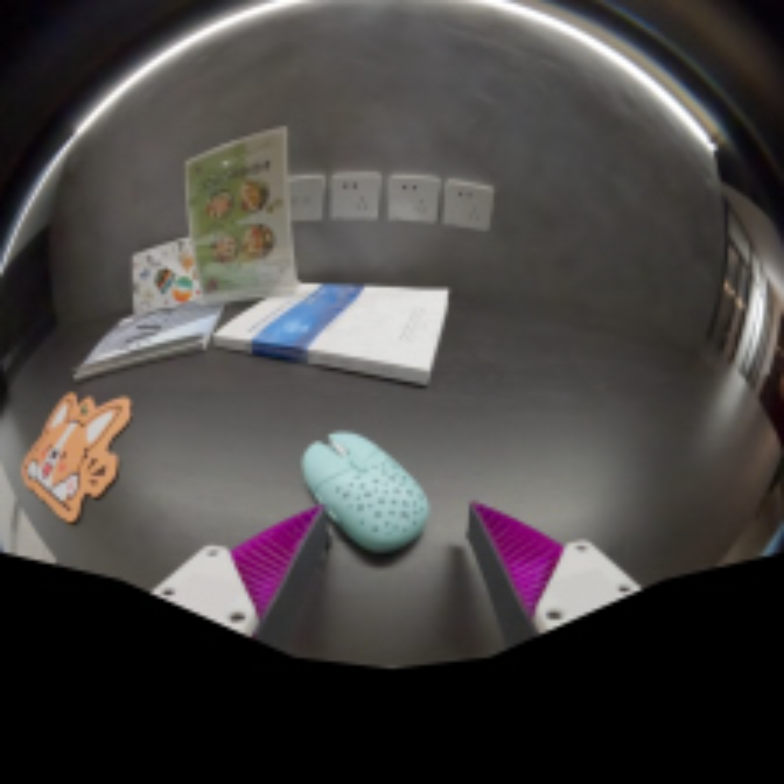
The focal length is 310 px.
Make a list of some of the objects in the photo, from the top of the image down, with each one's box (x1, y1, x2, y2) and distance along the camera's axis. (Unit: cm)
white wall socket: [329, 172, 382, 220]; 46.0 cm
white wall socket: [388, 175, 441, 224]; 46.4 cm
white wall socket: [290, 175, 326, 220]; 45.1 cm
white wall socket: [444, 178, 494, 231]; 46.6 cm
white patterned card: [133, 238, 203, 315]; 48.7 cm
white book with blue band: [214, 284, 448, 385]; 38.4 cm
thin gray book: [74, 304, 224, 382]; 40.3 cm
mint green computer mouse: [301, 434, 430, 553]; 18.7 cm
white wall socket: [536, 542, 640, 634]; 6.9 cm
white wall socket: [154, 546, 259, 637]; 6.9 cm

